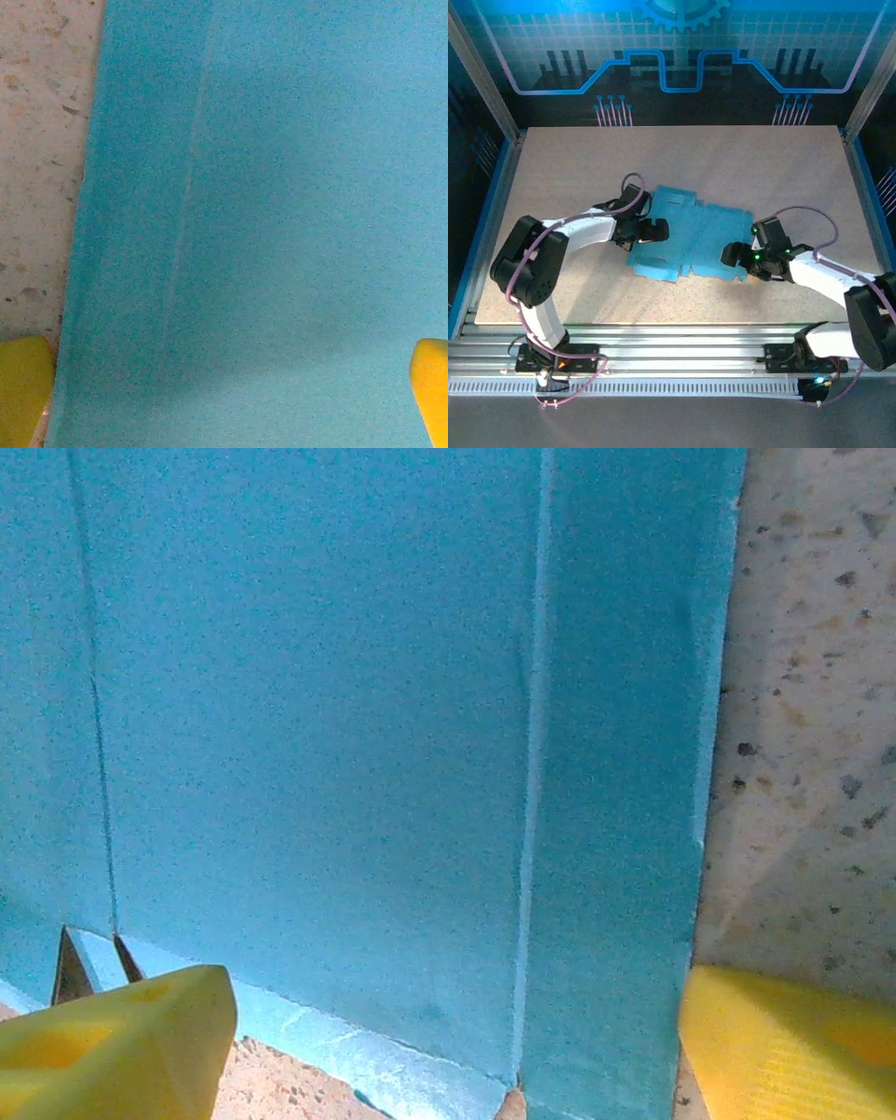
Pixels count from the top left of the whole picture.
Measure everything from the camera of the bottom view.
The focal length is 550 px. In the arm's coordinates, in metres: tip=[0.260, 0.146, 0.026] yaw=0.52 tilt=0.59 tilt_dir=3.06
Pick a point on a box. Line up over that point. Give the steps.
Box: pixel (352, 700)
Where the gripper would land: (501, 953)
Gap right in the picture ≈ -0.033 m
Gap up in the picture ≈ 0.050 m
Picture right, in the arm's axes = (cos(yaw), sin(yaw)) = (cos(0.52), sin(0.52)) = (0.868, 0.497)
Picture up, in the arm's axes = (-sin(yaw), cos(yaw)) = (-0.497, 0.868)
Move = gap right × picture right + gap up × picture up = -0.033 × (0.868, 0.497) + 0.050 × (-0.497, 0.868) = (-0.053, 0.027) m
Goal = tip + move = (0.260, 0.146) + (-0.053, 0.027) = (0.207, 0.173) m
Length of the move = √((-0.053)² + 0.027²) = 0.059 m
Lined up to begin with (within 0.02 m)? 0.059 ≥ 0.02, so no
